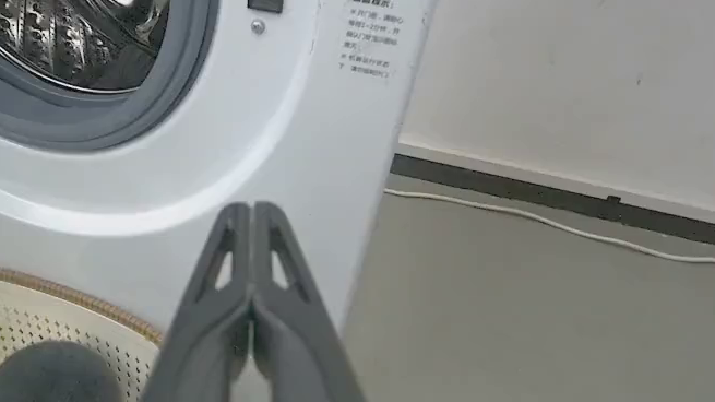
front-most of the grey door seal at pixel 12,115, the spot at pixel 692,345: the grey door seal at pixel 12,115
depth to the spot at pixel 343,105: 33.6 cm
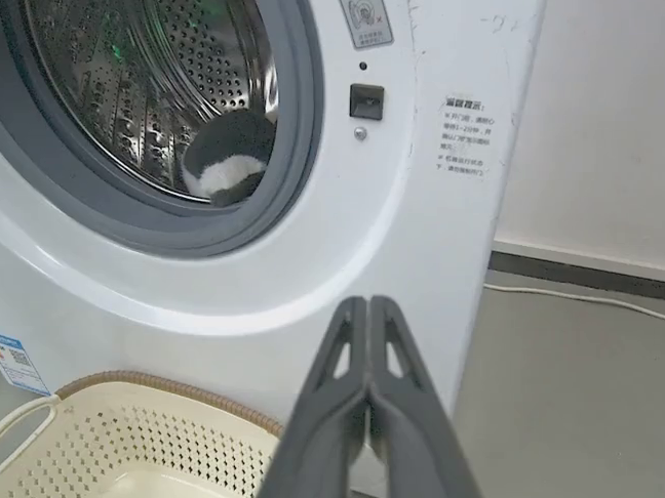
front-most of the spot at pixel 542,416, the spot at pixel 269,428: the spot at pixel 269,428
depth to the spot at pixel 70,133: 52.9 cm
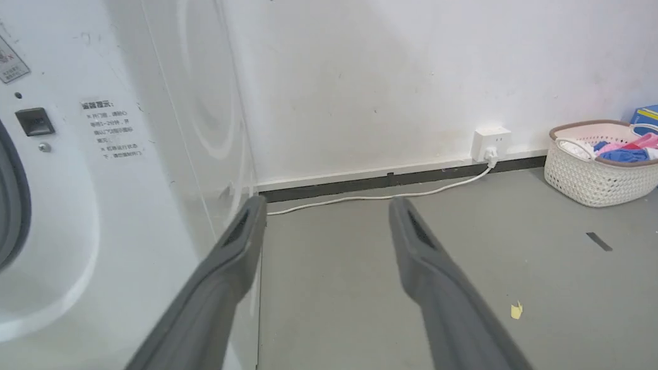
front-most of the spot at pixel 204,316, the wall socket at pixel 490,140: the spot at pixel 204,316
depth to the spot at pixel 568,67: 83.8 cm
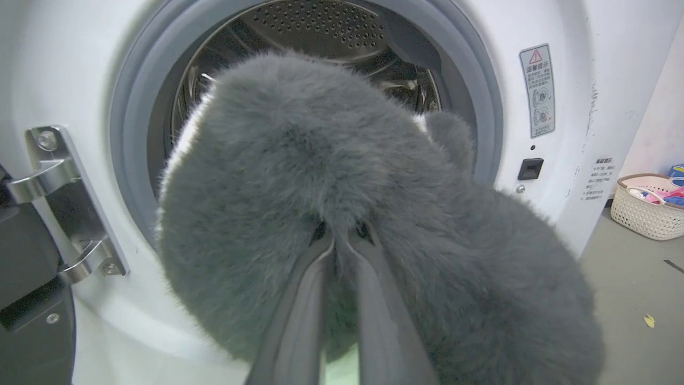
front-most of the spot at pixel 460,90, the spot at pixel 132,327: the spot at pixel 460,90
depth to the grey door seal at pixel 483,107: 21.7 cm
